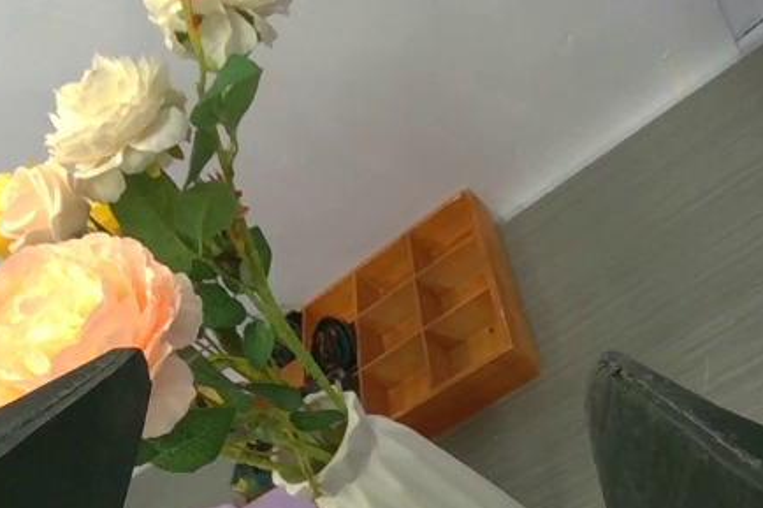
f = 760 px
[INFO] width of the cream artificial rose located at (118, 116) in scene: 6.2 cm
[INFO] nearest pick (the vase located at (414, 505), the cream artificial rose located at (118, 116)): the cream artificial rose
